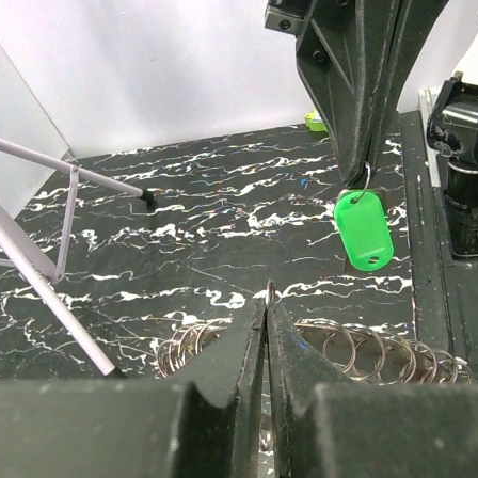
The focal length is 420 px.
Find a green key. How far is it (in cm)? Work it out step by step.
Location: (365, 230)
Endpoints: (337, 230), (387, 211)
Size in pixels = sqrt((387 - 337)^2 + (230 - 211)^2) = 53 px
Physical size ≈ 2.4 cm
Distance = focal length * physical size / size in pixels = 420 * 2.4 / 53 = 19.0 cm
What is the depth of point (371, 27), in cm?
16.2
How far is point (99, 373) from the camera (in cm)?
47.6
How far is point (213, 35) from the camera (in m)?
0.682
